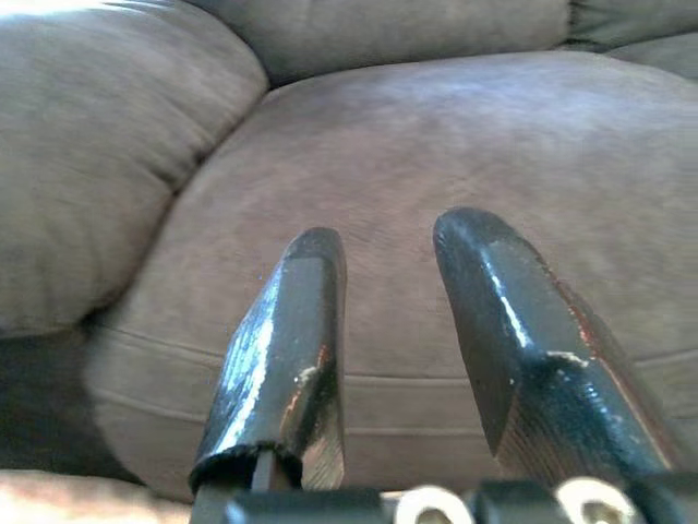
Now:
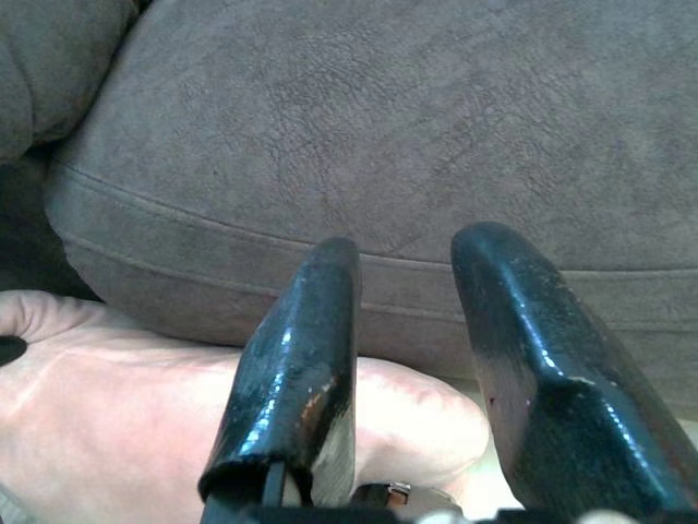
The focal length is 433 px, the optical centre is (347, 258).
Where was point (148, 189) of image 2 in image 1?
[190, 340]
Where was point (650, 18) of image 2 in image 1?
[574, 174]
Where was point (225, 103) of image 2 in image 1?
[257, 261]
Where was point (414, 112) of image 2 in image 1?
[417, 255]
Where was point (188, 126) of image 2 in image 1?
[225, 283]
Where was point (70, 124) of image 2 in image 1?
[119, 291]
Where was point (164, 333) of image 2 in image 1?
[182, 497]
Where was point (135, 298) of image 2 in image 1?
[162, 456]
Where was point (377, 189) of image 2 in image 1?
[396, 319]
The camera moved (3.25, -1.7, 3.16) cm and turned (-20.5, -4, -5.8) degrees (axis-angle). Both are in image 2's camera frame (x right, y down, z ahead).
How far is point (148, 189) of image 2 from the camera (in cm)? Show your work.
Match in image 1: (190, 340)
Lens distortion: small
Without the rotation = (190, 340) rotated by (20.5, 4, 5.8) degrees = (224, 169)
Parallax in x = 224 - 148 = 76 px
Pixels from centre = 224 - 347 = -123 px
Depth = (focal length × move right - pixels from centre × move ahead) / parallax = (433 × 3.25 - (-123) × 3.16) / 76 = (1407.25 - (-388.68)) / 76 = 1795.93 / 76 = 23.6 cm
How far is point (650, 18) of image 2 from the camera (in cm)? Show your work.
Match in image 1: (574, 174)
Lens distortion: small
Without the rotation = (574, 174) rotated by (20.5, 4, 5.8) degrees = (668, 16)
Parallax in x = 668 - 650 = 18 px
Pixels from centre = 668 - 347 = 321 px
Depth = (focal length × move right - pixels from centre × move ahead) / parallax = (433 × 3.25 - 321 × 3.16) / 18 = (1407.25 - 1014.36) / 18 = 392.89 / 18 = 21.8 cm
